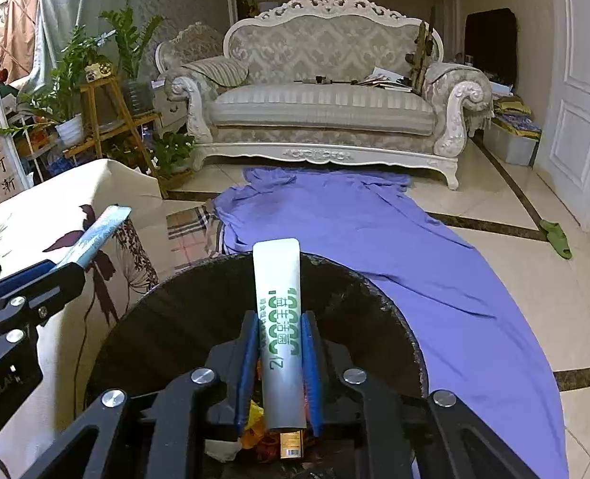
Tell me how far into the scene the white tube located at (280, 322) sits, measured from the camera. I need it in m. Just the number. 0.116
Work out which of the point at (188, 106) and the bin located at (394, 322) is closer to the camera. bin located at (394, 322)
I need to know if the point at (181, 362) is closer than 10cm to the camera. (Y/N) N
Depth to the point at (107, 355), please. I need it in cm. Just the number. 20.1
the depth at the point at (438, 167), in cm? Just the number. 147.3
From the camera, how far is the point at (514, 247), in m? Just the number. 1.113
